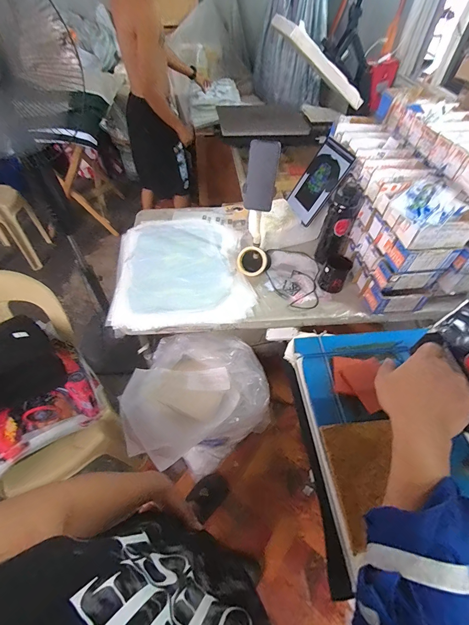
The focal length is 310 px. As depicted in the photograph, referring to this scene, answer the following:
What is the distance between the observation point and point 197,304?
3.097 feet

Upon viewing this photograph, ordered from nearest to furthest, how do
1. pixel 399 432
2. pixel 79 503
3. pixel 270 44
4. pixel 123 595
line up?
pixel 123 595 → pixel 399 432 → pixel 79 503 → pixel 270 44

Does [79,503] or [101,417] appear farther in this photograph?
[101,417]

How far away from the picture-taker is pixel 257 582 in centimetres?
113.2

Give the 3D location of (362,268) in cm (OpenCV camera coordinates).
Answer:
(40.9, -14.1, 98.4)

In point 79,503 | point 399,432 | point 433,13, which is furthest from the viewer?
point 433,13

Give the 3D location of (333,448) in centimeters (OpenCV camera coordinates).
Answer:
(16.1, 22.3, 50.3)

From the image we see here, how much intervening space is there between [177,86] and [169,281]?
85.27 inches

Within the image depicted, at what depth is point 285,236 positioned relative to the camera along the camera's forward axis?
1100 mm

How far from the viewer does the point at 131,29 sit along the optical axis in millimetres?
1386

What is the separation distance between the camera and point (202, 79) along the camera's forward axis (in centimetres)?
208.5

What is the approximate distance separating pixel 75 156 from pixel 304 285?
73.95 inches

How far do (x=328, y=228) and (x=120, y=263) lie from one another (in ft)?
2.392

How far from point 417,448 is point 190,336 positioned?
3.320 ft

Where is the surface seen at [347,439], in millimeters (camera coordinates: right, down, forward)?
(188, 211, 510)

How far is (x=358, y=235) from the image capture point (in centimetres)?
101.2

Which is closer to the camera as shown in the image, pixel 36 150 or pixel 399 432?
pixel 399 432

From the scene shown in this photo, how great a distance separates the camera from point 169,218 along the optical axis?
1.249 meters

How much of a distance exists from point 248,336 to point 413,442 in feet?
4.335

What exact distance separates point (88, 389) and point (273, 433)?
87.0 cm

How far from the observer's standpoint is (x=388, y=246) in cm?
84.3

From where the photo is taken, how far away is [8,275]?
98.4cm

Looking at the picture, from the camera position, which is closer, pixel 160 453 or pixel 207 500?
pixel 160 453
